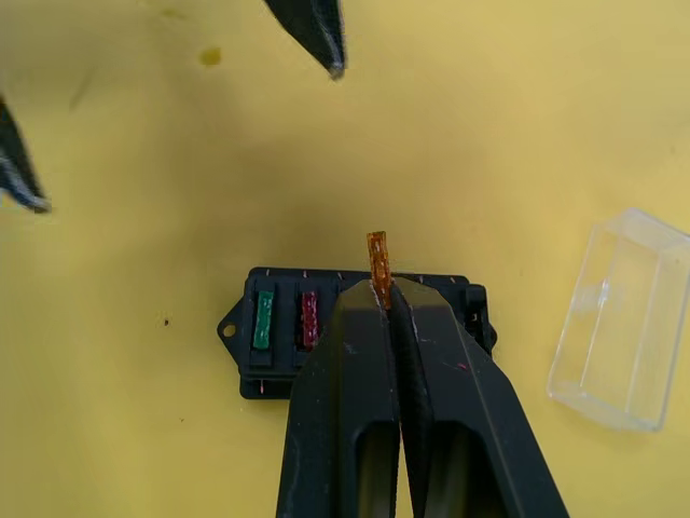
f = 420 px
Between point column 309, row 276 and the small brown fuse at column 377, row 260, the one lying at greater depth is point column 309, row 276.
The distance from the camera to point column 556, row 379 is 18.0cm.
The z-distance from the camera to point column 571, row 300 is 19.5cm.
The z-distance from the camera to point column 294, row 362 is 15.0cm.
Point column 474, row 225 lies at roughly 20.5cm from the camera.
